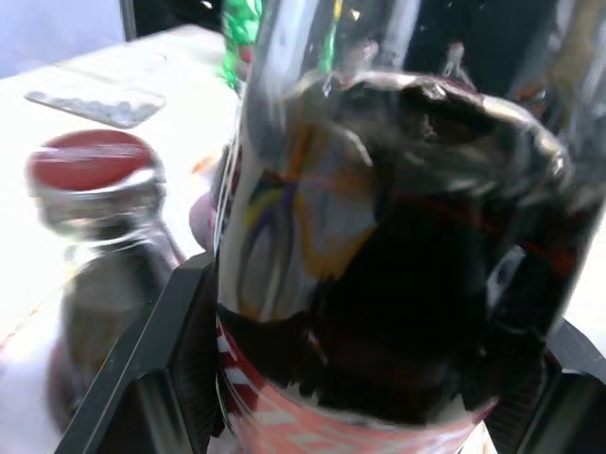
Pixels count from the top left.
Weighing the spot at (205, 151) against the spot at (228, 386) for camera distance, the nearer is the spot at (228, 386).
The distance from the spot at (205, 151) to the spot at (138, 395) is 38.5cm.
The spot at (138, 395) has a depth from the camera of 5.7cm.
